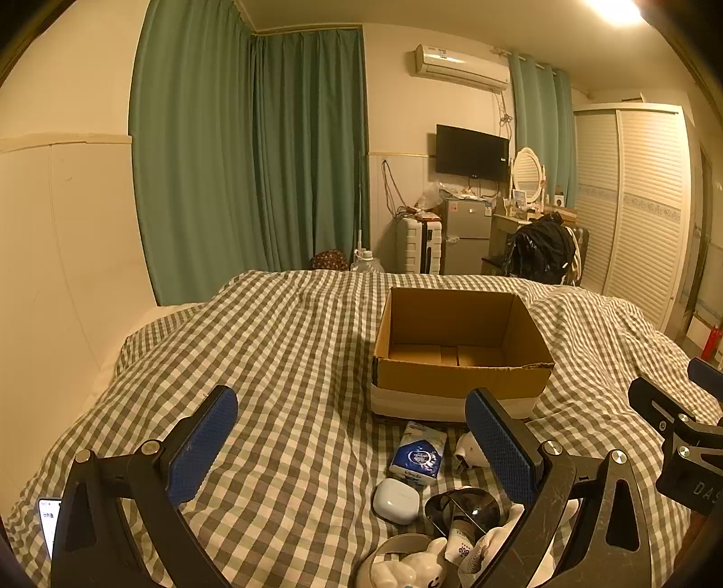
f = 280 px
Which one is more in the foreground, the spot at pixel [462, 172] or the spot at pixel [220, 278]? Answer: The spot at pixel [220, 278], by the look of it.
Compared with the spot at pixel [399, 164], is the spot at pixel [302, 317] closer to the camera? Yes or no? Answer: yes
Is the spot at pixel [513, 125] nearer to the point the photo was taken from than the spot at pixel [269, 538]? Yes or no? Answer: no
